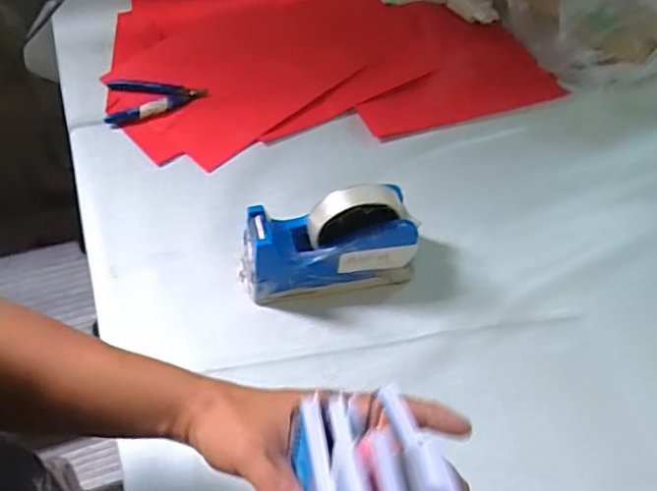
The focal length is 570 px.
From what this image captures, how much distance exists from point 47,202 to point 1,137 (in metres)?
0.160

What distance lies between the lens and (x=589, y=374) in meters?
0.521

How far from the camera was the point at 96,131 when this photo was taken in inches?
25.90

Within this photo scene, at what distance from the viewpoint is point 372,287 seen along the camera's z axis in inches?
21.85

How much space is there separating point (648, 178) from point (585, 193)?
83 millimetres

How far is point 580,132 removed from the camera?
686mm

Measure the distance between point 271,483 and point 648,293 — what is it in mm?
477

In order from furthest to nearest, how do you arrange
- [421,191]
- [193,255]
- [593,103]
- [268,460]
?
[593,103]
[421,191]
[193,255]
[268,460]

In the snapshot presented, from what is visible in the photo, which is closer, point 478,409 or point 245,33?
point 478,409

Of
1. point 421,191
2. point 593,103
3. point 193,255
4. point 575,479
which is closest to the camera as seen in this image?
point 575,479

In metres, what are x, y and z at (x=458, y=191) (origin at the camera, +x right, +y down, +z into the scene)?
(0.148, -0.061, 0.641)

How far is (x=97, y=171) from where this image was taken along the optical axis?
2.058 ft

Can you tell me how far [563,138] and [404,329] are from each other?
1.087 feet

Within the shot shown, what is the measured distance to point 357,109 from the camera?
27.71 inches

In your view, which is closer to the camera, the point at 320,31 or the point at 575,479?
the point at 575,479

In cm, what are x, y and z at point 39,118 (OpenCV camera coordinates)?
(-54.5, -24.0, 106.8)

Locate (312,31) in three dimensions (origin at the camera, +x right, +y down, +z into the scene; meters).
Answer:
(-0.021, -0.283, 0.748)

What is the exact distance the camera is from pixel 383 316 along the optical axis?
541mm

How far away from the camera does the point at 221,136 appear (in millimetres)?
656

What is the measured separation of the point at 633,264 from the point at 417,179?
0.806 feet

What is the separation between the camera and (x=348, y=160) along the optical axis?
64.0cm

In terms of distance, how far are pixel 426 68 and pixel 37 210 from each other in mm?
883

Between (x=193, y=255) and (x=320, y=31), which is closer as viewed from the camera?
(x=193, y=255)
